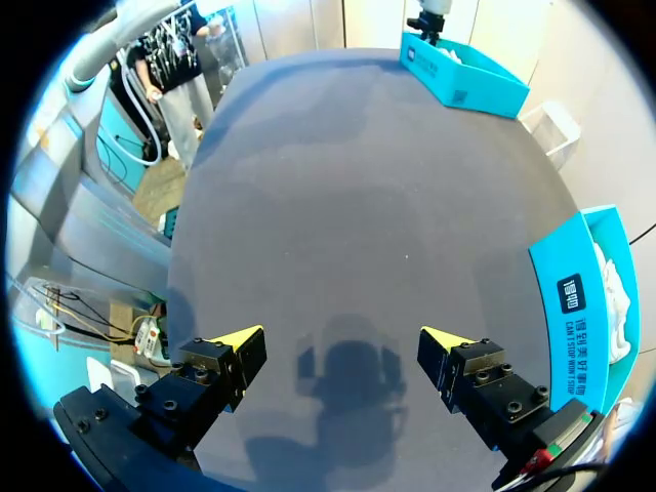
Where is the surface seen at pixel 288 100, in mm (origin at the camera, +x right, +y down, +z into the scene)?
(-141, -394, 449)

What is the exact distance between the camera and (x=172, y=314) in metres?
0.27

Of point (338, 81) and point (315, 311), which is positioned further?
point (338, 81)

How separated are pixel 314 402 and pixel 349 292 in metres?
0.15

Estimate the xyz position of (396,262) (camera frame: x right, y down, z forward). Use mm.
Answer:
(73, 15, 287)

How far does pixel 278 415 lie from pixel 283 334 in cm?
11.9

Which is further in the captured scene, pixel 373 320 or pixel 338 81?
pixel 338 81

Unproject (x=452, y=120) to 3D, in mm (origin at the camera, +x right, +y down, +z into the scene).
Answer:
(266, -319, 402)

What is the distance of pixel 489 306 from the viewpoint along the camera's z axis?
0.26m

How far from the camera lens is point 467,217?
1.006ft

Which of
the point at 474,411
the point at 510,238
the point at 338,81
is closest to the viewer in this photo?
the point at 474,411

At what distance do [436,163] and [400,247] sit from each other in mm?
190

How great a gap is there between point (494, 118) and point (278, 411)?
822 mm

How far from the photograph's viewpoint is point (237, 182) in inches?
13.90

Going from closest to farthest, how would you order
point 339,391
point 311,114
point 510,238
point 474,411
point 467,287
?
1. point 474,411
2. point 339,391
3. point 467,287
4. point 510,238
5. point 311,114

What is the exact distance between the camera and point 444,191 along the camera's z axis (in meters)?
0.33

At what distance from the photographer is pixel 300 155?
1.202 feet

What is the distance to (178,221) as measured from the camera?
332 millimetres

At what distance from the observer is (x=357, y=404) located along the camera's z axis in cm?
22.3

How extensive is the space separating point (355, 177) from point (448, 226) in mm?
169

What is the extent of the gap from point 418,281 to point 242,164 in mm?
381

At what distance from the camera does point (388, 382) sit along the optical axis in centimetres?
23.2

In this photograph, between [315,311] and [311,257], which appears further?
[311,257]
